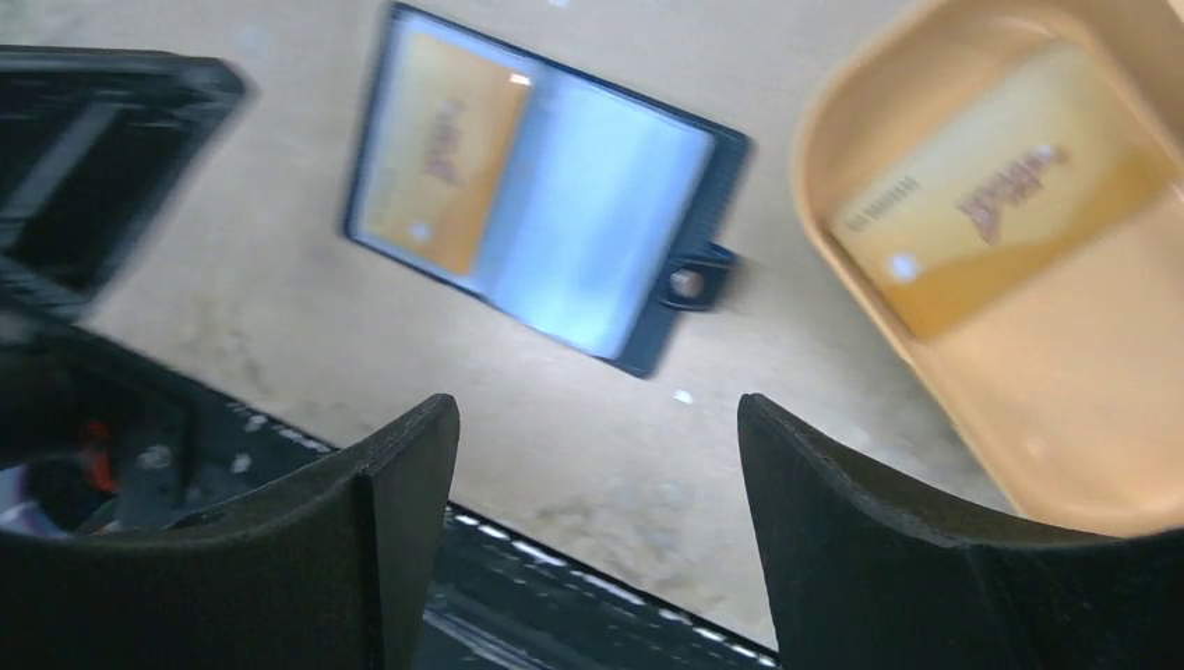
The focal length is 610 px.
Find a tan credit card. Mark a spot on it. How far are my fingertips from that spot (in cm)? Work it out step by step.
Where the fingertips would meet: at (596, 407), depth ≈ 15.0 cm
Tan credit card: at (1042, 168), depth ≈ 18.9 cm
Ahead = object depth − fingertip depth = 18.9 − 15.0 = 3.9 cm
Right of the fingertips ≈ 14.0 cm
Down from the fingertips ≈ -7.1 cm
Distance = √(ahead² + right² + down²) = √(3.9² + 14.0² + (-7.1)²) = 16.2 cm
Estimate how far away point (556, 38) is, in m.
0.235
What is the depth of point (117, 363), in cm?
34.6
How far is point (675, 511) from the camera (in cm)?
26.8
